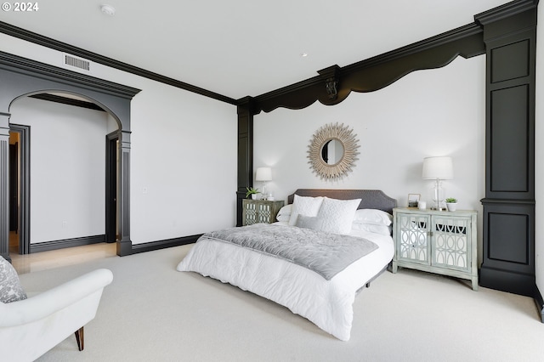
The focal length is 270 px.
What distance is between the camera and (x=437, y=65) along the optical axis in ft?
11.3

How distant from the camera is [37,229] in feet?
15.0

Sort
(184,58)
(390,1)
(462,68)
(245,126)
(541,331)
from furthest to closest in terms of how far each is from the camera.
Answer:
(245,126)
(184,58)
(462,68)
(390,1)
(541,331)

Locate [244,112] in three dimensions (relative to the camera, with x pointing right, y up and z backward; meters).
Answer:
(-0.59, 1.47, -5.81)

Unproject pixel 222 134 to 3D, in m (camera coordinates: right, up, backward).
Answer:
(-1.04, 0.97, -5.68)

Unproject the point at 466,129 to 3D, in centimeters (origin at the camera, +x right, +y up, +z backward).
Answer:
(233, 62, -325)

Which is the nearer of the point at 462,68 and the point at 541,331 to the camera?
the point at 541,331

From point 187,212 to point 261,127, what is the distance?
2.25 metres

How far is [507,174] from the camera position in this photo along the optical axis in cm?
285

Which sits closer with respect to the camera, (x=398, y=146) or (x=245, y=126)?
(x=398, y=146)

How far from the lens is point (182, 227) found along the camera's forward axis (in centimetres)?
502

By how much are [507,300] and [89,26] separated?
536 cm

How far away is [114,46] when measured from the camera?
11.9ft

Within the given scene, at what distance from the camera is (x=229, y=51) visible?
377cm

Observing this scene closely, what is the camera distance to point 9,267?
155 cm

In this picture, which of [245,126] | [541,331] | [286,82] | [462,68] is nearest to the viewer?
[541,331]

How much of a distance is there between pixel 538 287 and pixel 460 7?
289 cm

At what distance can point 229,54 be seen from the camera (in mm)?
3869

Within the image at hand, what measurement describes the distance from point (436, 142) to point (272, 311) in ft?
9.46

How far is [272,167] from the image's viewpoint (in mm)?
5465

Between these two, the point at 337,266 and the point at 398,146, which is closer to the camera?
the point at 337,266

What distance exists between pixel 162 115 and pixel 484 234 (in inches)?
194

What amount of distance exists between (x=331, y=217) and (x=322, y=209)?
23 cm
